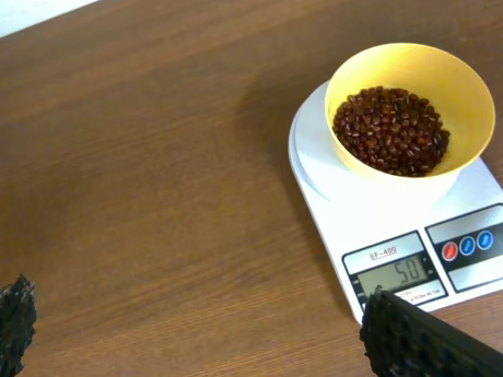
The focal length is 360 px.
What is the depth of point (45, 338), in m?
0.340
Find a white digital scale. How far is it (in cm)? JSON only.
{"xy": [441, 247], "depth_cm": 29.0}
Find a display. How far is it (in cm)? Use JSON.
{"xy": [402, 273], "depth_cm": 29.0}
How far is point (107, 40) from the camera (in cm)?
46.4
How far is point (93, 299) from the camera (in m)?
0.346
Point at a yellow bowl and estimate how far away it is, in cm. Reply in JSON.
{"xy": [414, 67], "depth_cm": 29.7}
